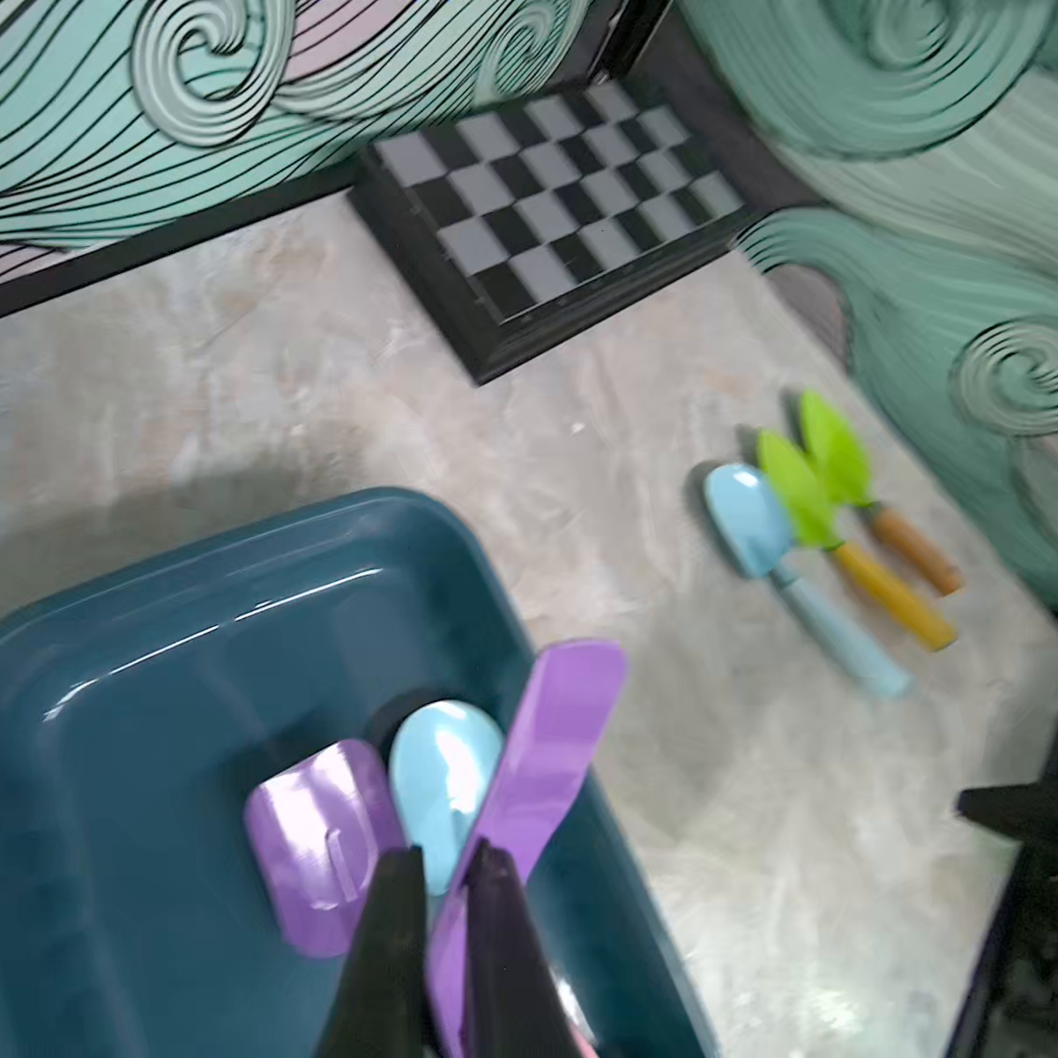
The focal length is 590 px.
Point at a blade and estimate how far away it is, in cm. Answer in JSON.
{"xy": [830, 438], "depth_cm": 52.2}
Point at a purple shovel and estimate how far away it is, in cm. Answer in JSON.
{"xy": [577, 677], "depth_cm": 11.1}
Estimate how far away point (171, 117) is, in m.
0.352
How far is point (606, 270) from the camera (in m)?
0.457
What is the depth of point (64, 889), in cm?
26.0
